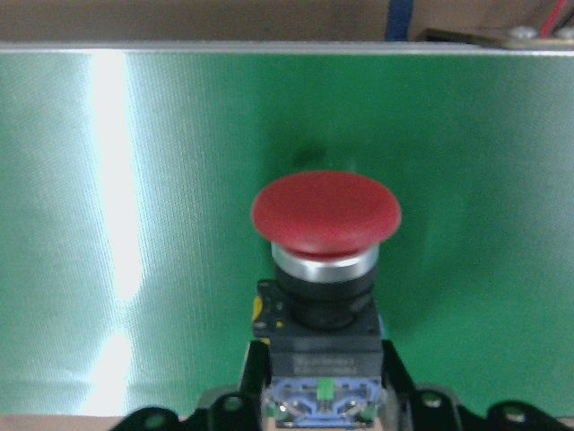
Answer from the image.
Q1. The spot at pixel (409, 89) and the spot at pixel (490, 277): which one is nearer to the camera?
A1. the spot at pixel (409, 89)

Q2. How distant is the spot at pixel (409, 89) from the spot at pixel (368, 355) (centimeters)?
A2. 8.3 centimetres

Q3. Give the depth of the spot at pixel (42, 66) relative to the camera. [centimeters]
A3. 12.1 centimetres

Q4. Quick one: depth of the spot at pixel (368, 355) (centimeters)?
A4. 13.2 centimetres

Q5. Tell me how far into the scene the spot at pixel (34, 107) sits, measured from the camera. [centimeters]
A5. 12.7 centimetres

